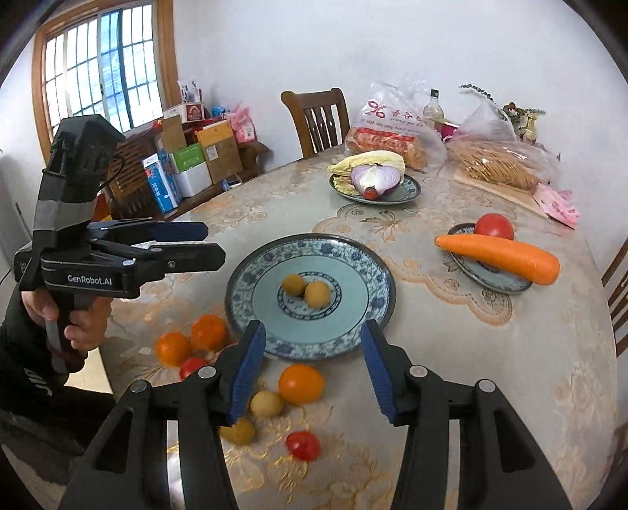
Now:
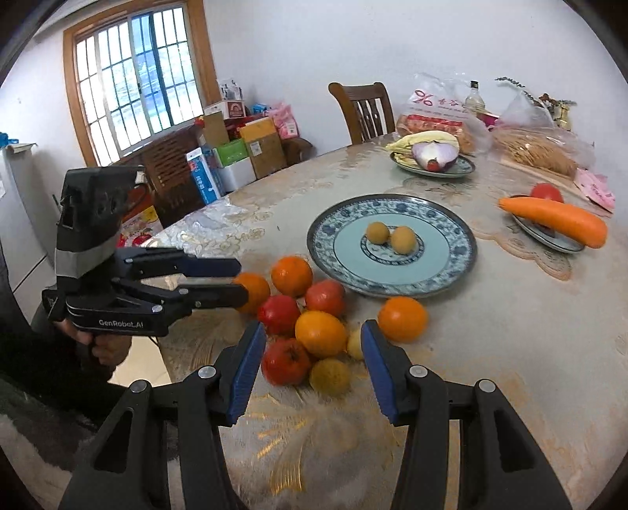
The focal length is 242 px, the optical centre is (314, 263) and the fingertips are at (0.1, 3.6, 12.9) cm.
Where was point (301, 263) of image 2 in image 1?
[218, 321]
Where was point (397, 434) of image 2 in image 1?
[295, 481]
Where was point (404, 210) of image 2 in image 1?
[329, 251]
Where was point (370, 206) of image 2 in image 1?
[294, 247]
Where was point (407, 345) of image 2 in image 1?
[306, 405]
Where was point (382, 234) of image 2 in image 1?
[296, 287]
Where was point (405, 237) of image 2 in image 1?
[319, 291]
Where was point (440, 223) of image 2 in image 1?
[364, 267]
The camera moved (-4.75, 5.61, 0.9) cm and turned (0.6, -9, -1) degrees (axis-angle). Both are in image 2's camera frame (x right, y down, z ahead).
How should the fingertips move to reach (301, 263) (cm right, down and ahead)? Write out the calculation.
In image 1: (218, 321)
Lens distortion: too large to triangulate
Estimated depth: about 20.5 cm
Right of the camera = (x - centre x) * depth / focal length = (301 - 314) * 20.5 / 242 = -1.1 cm
Down from the camera = (y - centre y) * depth / focal length = (263 - 263) * 20.5 / 242 = 0.0 cm
Offset = (right, down, depth) - fingertips = (-1.1, 0.0, 20.5) - (0.1, 3.6, 12.9) = (-1.2, -3.6, 7.6) cm
If I closed now, would that point be between the fingertips? no
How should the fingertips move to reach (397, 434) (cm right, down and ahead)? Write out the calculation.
In image 1: (295, 481)
Lens distortion: too large to triangulate
Estimated depth: about 11.3 cm
Right of the camera: about 5.0 cm
Down from the camera: about 10.3 cm
Offset = (right, down, depth) - fingertips = (5.0, 10.3, 11.3) - (0.1, 3.6, 12.9) = (4.9, 6.7, -1.6) cm
If I closed now, would that point be between the fingertips? no
